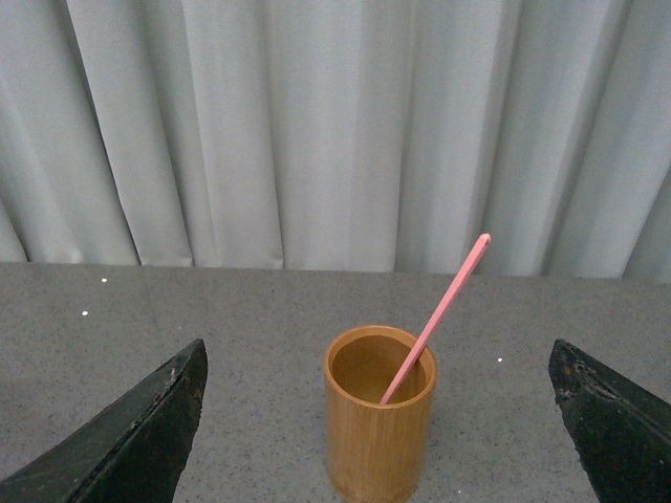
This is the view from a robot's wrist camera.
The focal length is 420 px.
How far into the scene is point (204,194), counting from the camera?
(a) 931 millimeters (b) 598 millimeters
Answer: b
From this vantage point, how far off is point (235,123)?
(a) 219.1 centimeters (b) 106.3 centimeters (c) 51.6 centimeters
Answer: c
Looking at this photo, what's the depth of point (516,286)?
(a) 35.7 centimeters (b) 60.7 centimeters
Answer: b
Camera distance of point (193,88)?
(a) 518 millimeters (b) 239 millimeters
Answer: a
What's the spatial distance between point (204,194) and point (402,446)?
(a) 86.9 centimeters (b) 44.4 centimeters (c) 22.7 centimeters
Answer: b
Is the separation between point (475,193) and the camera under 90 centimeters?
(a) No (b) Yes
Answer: b
